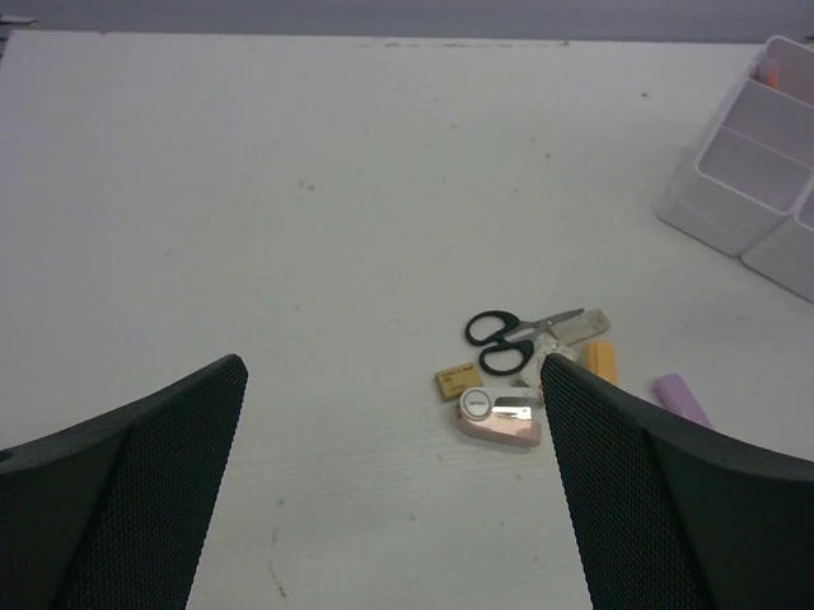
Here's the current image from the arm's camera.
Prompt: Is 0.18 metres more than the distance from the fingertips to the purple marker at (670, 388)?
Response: no

